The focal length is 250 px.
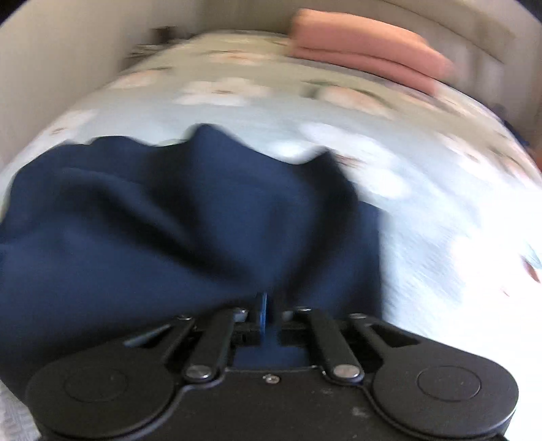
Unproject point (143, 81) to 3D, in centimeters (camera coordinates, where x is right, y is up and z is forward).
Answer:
(-37.9, 44.8, 54.7)

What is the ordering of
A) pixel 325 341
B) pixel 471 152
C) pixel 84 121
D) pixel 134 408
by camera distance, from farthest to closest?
pixel 471 152 > pixel 84 121 > pixel 325 341 > pixel 134 408

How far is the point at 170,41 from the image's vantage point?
1149 mm

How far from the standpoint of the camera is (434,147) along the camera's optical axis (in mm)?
466

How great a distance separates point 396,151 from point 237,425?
49.3 centimetres

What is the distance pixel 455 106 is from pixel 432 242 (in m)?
0.858

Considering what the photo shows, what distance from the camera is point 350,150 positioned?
0.402 metres

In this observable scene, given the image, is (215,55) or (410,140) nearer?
(410,140)

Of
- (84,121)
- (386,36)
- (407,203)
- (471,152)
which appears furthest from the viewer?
(386,36)

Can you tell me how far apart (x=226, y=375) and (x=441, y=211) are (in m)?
0.408

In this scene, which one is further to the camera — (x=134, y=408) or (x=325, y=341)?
(x=325, y=341)

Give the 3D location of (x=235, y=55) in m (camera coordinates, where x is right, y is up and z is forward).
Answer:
(-0.139, 0.645, 0.709)

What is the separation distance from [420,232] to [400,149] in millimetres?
213

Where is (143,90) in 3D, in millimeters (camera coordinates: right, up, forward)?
(-344, 387, 509)

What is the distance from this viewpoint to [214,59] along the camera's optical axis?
669 mm

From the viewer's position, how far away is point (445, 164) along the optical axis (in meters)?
0.428

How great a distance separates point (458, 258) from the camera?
28.8 centimetres

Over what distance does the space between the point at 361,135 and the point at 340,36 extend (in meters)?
0.546

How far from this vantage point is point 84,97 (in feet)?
1.684

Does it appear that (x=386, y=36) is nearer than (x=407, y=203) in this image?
No

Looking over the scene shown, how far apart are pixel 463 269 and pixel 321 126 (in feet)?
1.143

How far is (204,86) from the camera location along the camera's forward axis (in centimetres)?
52.0

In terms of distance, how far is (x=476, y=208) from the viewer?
360mm
